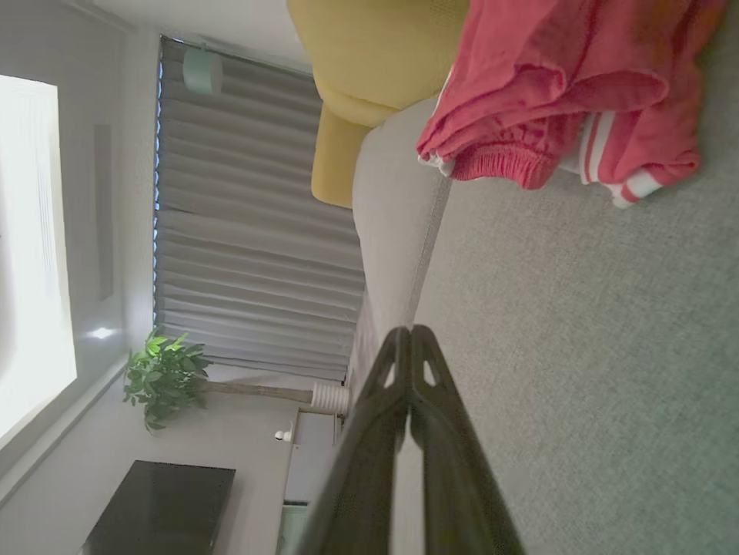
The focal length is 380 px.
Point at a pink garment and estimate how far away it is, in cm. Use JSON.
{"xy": [575, 79], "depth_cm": 12.7}
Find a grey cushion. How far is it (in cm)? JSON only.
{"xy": [400, 193], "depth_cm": 77.9}
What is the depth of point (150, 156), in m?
3.312
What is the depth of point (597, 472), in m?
0.152
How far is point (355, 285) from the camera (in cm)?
405.0
